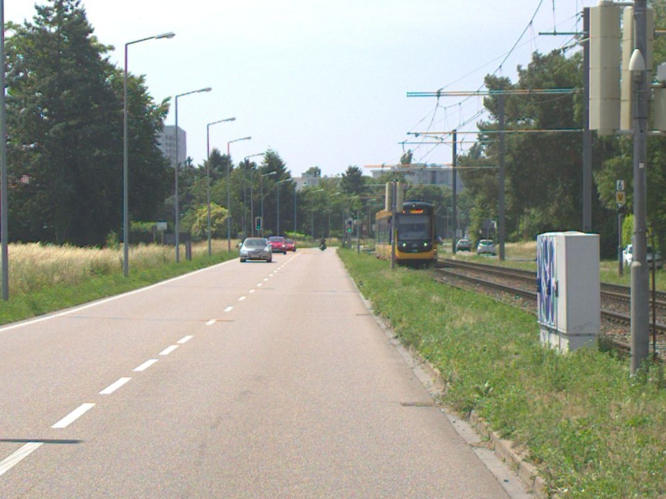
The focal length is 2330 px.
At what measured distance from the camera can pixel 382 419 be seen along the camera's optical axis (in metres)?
20.6

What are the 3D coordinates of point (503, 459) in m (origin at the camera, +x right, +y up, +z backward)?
(1.24, -1.52, -16.95)

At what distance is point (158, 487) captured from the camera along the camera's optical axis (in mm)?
14827

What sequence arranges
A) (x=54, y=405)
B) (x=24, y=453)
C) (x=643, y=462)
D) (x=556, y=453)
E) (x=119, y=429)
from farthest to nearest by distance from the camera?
(x=54, y=405)
(x=119, y=429)
(x=24, y=453)
(x=556, y=453)
(x=643, y=462)

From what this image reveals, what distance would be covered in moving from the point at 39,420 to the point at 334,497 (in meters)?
6.25

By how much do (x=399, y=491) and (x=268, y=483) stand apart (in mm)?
939

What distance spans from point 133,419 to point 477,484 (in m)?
5.64

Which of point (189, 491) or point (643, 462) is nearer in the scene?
point (643, 462)

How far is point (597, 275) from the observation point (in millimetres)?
25487

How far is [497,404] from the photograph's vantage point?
20.5 metres

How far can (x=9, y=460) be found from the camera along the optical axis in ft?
53.6

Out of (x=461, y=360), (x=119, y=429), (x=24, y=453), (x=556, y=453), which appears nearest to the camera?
(x=556, y=453)

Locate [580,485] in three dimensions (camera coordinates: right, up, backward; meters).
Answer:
(1.45, -1.38, -13.72)

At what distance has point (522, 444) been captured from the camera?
17266 mm

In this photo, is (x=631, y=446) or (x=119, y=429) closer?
(x=631, y=446)

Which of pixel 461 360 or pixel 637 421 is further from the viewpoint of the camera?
pixel 461 360

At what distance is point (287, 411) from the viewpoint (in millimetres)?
21335

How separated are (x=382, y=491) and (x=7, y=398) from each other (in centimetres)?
879

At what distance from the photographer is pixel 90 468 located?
15.9m

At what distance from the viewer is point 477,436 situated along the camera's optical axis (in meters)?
19.1

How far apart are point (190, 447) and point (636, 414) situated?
3.34 metres

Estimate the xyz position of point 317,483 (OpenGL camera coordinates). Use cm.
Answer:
(-10, -151, -1511)

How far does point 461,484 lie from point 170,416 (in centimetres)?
587
